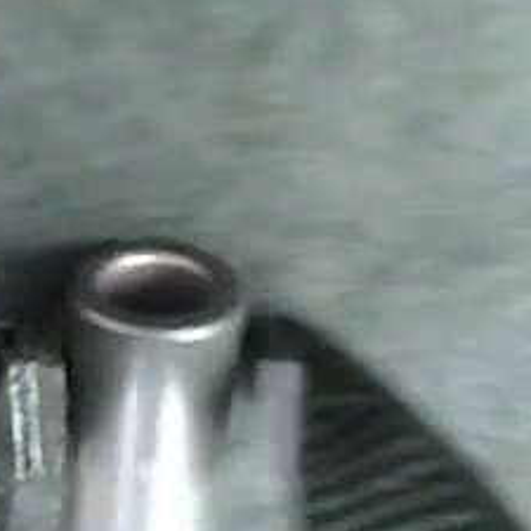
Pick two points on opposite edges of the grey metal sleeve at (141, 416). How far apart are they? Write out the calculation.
Real span ~ 1.8 cm
Edges: (70, 412), (226, 421)
Apparent span = sqrt((226 - 70)**2 + (421 - 412)**2) = 156 px
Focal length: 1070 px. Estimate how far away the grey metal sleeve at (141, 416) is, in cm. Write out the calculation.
Distance from the camera = focal length * real span / apparent span = 1070 * 1.8 / 156 = 12.3 cm
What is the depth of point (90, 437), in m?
0.122
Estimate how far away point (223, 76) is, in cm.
12.0
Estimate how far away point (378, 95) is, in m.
0.121
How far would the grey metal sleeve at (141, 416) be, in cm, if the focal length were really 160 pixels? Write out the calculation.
Distance from the camera = focal length * real span / apparent span = 160 * 1.8 / 156 = 1.8 cm
